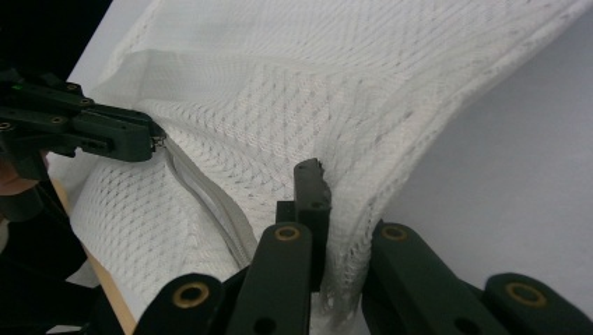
Tell me the distance from the viewpoint to the surface at (x=382, y=321). Answer in a sentence.
=> The surface at (x=382, y=321) sits about 6.5 cm away.
The surface at (x=330, y=191) — depth? Tell me briefly.
=> Looks like 9.0 cm.
Farther one, the surface at (x=37, y=137) or the surface at (x=118, y=246)? Answer in a sentence.
=> The surface at (x=118, y=246) is more distant.
How far does the surface at (x=253, y=69) lie from the point of view of this shot? Tell me briefly.
=> 17.9 cm from the camera.
